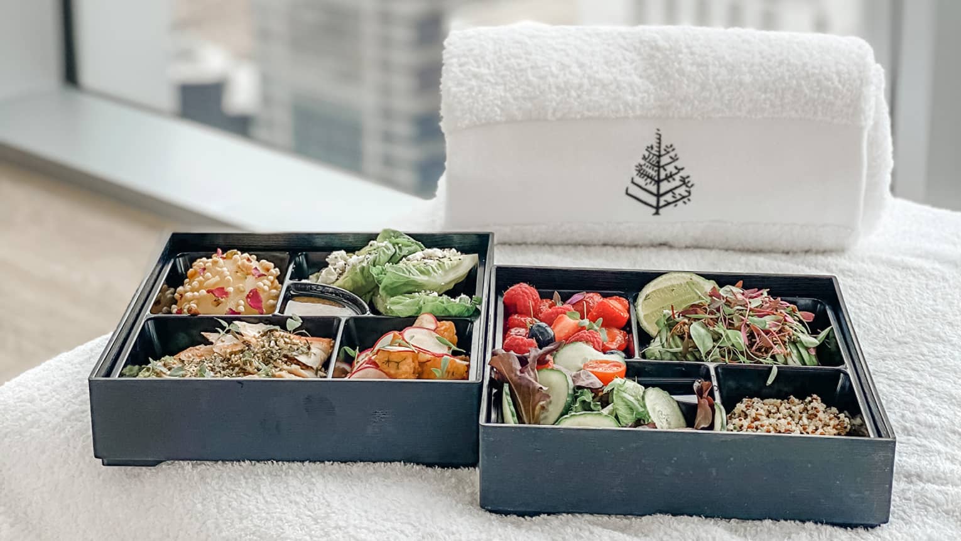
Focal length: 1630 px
**Question:** The white rolled towel near (x=662, y=134) length? Measure in cm.
**Answer:** Approximately 35.0 centimeters

**Question:** Sanity check: how long is the dessert with flower petals near (x=228, y=285) really? Measure in cm.
**Answer:** Approximately 7.4 centimeters

**Question:** Which one is closer to the lens, the white rolled towel near (x=662, y=134) or the black bento box near (x=696, y=453), in this image?
**Answer:** The black bento box

